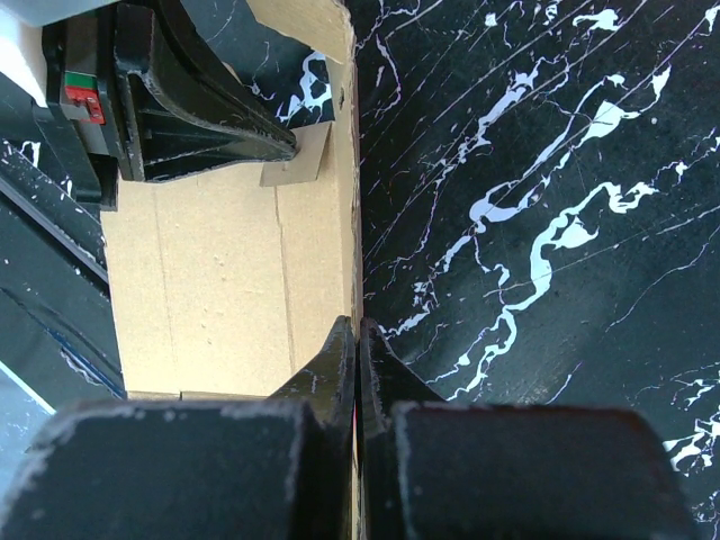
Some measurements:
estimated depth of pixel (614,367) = 25.4 centimeters
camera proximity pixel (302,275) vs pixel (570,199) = Pixel (570,199)
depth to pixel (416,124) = 25.1 centimeters
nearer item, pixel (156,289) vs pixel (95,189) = Pixel (95,189)
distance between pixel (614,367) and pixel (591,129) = 13.5 centimeters
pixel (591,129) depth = 23.1 centimeters
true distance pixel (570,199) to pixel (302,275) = 16.3 centimeters
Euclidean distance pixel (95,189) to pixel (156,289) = 12.9 centimeters
